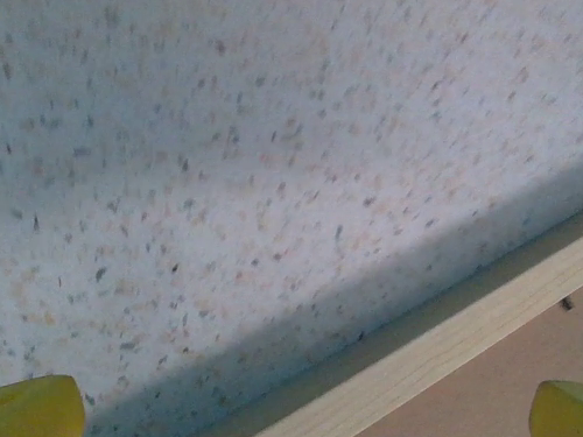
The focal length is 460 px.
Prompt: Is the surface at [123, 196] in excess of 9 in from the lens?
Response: no

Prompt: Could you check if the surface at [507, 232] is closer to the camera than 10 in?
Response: yes

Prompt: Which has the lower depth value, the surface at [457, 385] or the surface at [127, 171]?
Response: the surface at [127, 171]

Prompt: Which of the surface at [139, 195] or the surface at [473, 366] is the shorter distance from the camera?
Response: the surface at [139, 195]

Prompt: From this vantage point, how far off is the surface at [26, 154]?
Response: roughly 5.7 in

